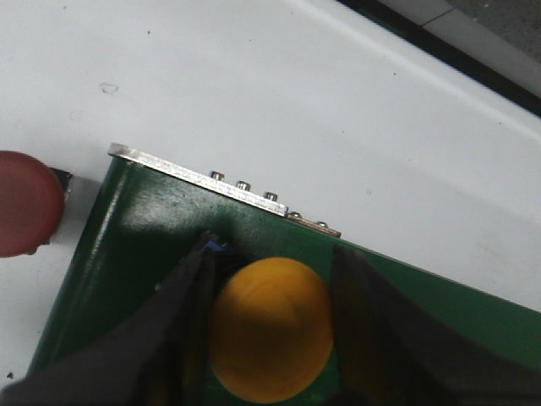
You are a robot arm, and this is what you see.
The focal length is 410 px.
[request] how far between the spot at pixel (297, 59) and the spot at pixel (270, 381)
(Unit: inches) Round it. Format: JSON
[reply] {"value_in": 8}
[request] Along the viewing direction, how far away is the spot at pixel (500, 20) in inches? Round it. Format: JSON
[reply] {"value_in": 10}
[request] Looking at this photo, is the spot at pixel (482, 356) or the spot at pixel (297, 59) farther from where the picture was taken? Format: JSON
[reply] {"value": "spot at pixel (297, 59)"}
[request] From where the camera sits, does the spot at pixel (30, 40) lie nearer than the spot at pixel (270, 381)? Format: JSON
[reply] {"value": false}
